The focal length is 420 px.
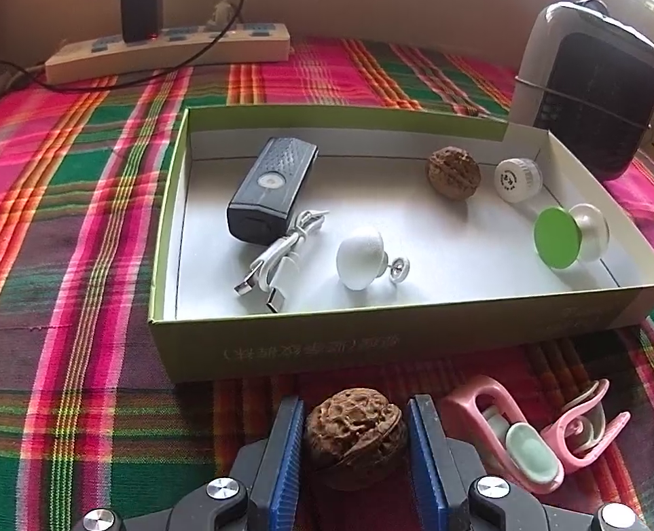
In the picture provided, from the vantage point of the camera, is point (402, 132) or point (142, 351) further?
point (402, 132)

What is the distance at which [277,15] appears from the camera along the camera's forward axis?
0.448m

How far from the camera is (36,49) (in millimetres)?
383

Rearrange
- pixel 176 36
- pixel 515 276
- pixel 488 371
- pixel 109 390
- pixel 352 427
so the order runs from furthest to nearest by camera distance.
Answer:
1. pixel 176 36
2. pixel 515 276
3. pixel 488 371
4. pixel 109 390
5. pixel 352 427

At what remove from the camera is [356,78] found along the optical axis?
368 millimetres

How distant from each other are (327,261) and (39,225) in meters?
0.159

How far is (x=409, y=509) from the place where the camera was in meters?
0.116

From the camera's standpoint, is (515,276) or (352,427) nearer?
(352,427)

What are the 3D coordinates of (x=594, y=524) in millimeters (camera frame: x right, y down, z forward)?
(52, 49, 57)

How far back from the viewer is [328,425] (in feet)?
0.340

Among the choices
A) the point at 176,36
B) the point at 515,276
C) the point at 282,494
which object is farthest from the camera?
the point at 176,36

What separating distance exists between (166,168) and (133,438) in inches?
6.18

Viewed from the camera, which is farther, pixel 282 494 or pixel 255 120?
pixel 255 120

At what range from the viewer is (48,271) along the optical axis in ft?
0.551

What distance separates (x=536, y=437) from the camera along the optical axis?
11.3 centimetres

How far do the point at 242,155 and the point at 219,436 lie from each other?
164 mm

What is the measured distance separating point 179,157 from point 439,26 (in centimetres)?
45.4

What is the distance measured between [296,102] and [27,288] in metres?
0.233

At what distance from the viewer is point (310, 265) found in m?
0.185

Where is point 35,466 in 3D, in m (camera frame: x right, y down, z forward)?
(-0.104, 0.066, 0.108)

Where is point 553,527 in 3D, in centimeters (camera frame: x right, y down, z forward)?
(4.3, 5.0, 6.0)

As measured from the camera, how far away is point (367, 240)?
0.165 meters
